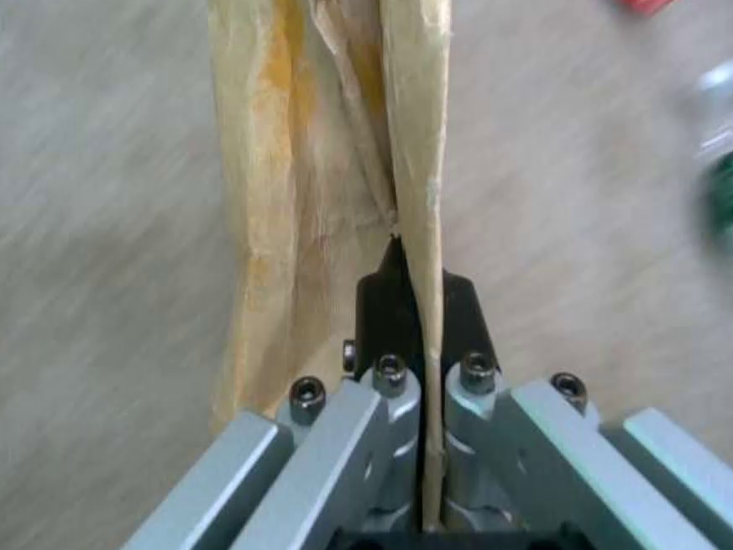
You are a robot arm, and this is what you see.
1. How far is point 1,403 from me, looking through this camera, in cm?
16.1 cm
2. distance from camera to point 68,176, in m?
0.191 m
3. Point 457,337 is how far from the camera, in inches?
4.2 in
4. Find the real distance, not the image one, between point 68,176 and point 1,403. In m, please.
0.079 m
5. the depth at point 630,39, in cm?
42.0 cm
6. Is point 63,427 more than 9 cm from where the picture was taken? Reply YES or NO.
YES
